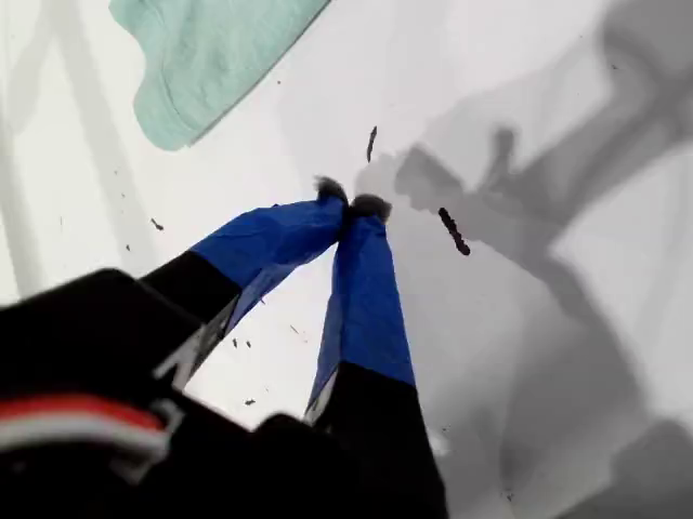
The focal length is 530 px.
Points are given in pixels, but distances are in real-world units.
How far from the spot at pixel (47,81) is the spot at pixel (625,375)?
12.7 inches
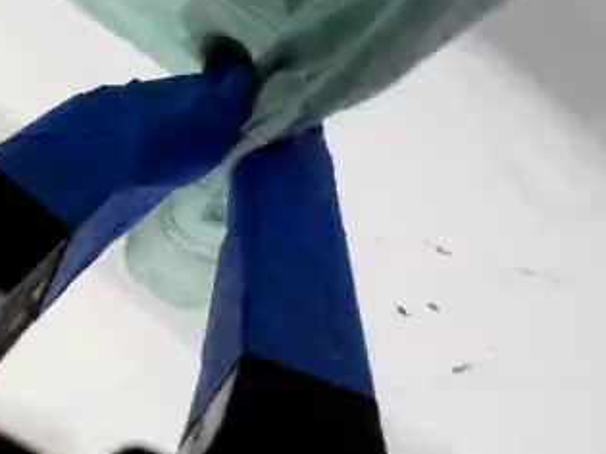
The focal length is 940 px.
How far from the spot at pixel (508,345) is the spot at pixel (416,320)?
1.0 inches
